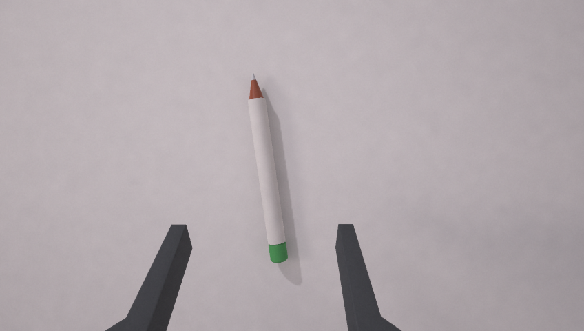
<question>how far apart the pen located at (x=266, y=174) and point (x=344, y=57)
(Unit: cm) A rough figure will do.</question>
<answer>8 cm</answer>
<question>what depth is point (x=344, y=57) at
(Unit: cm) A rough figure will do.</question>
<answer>17 cm</answer>
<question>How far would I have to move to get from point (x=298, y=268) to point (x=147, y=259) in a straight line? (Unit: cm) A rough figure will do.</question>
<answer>9 cm</answer>
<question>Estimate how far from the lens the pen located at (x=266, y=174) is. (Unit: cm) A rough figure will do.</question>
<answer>17 cm</answer>
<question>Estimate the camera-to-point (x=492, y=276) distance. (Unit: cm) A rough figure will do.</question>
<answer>17 cm</answer>
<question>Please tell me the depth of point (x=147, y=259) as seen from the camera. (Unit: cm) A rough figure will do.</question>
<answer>19 cm</answer>
